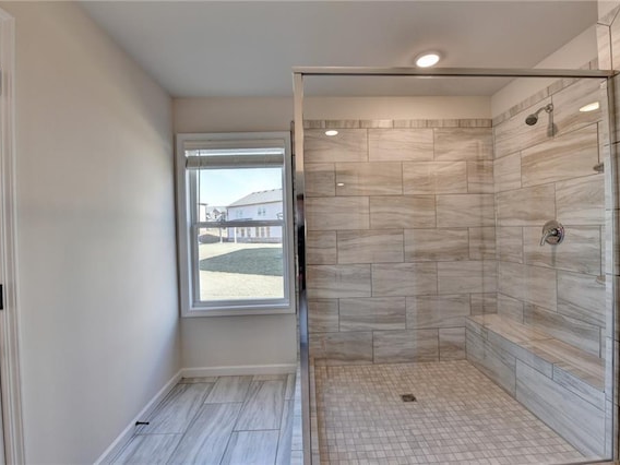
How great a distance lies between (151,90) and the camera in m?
2.33

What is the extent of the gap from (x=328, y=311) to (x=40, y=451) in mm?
1762

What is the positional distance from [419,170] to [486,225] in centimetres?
71

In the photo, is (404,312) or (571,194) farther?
(404,312)

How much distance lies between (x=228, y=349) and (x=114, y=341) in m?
1.08

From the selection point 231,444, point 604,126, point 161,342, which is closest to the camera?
point 604,126

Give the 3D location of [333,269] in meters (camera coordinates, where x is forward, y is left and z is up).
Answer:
(2.54, -0.19, -0.30)

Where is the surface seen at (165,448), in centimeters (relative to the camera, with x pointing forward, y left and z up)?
(186, 85, -128)

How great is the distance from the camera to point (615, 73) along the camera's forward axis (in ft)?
4.28

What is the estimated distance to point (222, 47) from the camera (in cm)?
196

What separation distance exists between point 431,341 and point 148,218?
2.39 m

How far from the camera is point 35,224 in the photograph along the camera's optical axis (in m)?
1.34

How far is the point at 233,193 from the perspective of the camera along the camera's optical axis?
2.76m

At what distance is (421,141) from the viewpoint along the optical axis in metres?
2.55

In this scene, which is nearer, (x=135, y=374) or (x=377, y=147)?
(x=135, y=374)

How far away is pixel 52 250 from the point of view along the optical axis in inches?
56.1

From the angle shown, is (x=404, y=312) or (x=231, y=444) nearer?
(x=231, y=444)

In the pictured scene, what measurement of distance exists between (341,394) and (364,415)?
0.25 meters

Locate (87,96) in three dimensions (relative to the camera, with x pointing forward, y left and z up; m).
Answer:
(1.67, 1.17, 0.72)

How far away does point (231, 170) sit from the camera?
2.74 m

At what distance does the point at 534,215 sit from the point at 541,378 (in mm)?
1091

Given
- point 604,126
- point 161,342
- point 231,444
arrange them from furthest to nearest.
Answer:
point 161,342 > point 231,444 > point 604,126

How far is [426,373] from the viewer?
233cm
